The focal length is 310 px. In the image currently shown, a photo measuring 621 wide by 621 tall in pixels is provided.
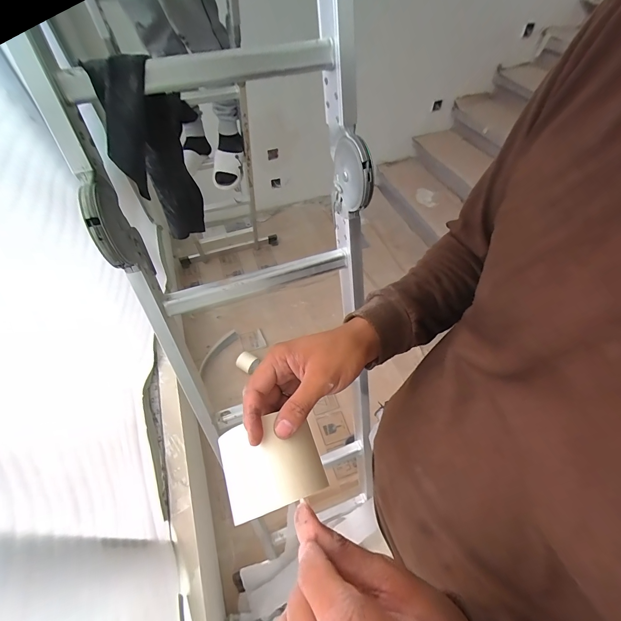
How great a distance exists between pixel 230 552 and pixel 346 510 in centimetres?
43.7

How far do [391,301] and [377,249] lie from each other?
1717 mm

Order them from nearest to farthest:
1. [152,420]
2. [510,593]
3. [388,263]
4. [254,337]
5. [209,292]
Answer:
1. [510,593]
2. [209,292]
3. [152,420]
4. [254,337]
5. [388,263]

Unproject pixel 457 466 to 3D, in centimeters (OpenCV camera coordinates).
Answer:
(11.9, 12.6, 25.3)

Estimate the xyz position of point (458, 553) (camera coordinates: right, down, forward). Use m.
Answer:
(0.118, 0.195, 0.251)

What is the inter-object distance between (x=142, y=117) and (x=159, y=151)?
0.050 metres

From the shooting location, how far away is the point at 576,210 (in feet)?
0.601

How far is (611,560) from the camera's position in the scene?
15.3 centimetres

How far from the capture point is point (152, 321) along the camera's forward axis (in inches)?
18.58

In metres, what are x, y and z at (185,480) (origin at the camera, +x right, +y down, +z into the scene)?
(-0.389, 0.531, 0.976)

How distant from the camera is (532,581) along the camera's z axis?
0.207m

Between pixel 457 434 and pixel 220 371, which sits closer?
pixel 457 434

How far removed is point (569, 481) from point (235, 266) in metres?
1.916

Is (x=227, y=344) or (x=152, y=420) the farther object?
(x=227, y=344)

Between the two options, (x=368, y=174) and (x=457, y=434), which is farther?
(x=368, y=174)

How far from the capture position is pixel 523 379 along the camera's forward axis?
0.711 feet

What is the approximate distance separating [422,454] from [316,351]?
133mm

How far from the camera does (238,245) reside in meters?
1.866

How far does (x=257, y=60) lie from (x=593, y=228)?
0.375 m

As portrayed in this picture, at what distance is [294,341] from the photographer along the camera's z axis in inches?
11.88

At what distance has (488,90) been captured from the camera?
216.0 cm

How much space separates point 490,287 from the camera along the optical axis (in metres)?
0.243

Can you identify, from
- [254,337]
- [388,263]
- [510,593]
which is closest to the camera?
[510,593]
